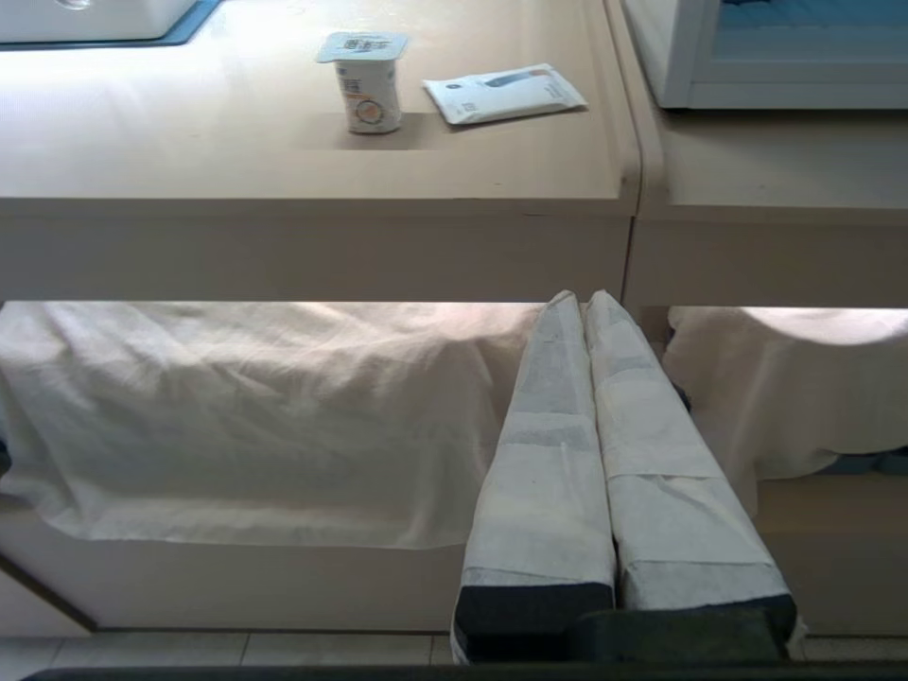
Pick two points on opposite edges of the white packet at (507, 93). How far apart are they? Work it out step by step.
Real size ≈ 12.0 cm
Opposite edges: (437, 104), (570, 84)
Size in pixels = sqrt((570 - 437)^2 + (104 - 84)^2) = 134 px
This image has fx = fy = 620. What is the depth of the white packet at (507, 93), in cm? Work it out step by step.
Depth = focal length * real size / size in pixels = 620 * 12.0 / 134 = 55.5 cm
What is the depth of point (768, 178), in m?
0.453
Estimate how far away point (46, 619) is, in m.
0.986
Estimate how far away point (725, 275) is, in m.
0.478
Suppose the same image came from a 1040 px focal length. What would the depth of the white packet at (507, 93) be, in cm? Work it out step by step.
Depth = focal length * real size / size in pixels = 1040 * 12.0 / 134 = 93.1 cm
